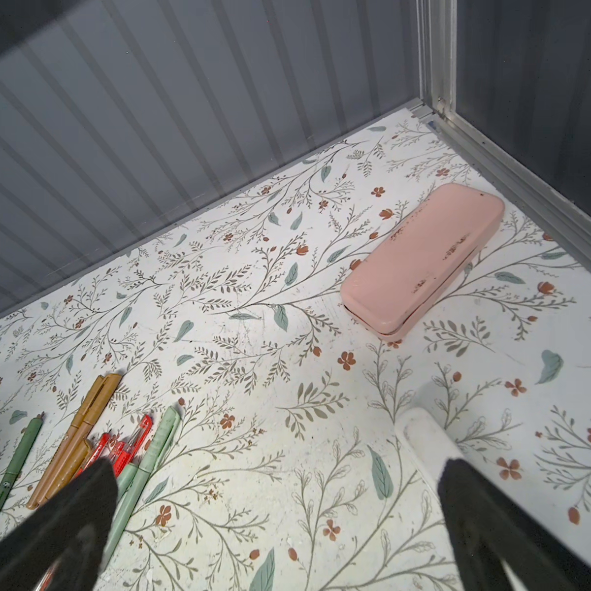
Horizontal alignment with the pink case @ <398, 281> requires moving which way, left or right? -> Right
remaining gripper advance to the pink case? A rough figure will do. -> ~21 centimeters
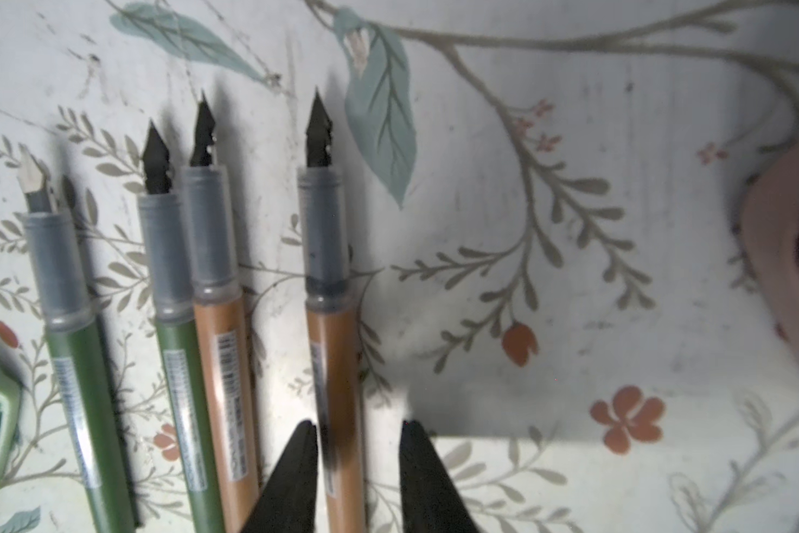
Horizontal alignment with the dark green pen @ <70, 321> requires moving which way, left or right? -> Left
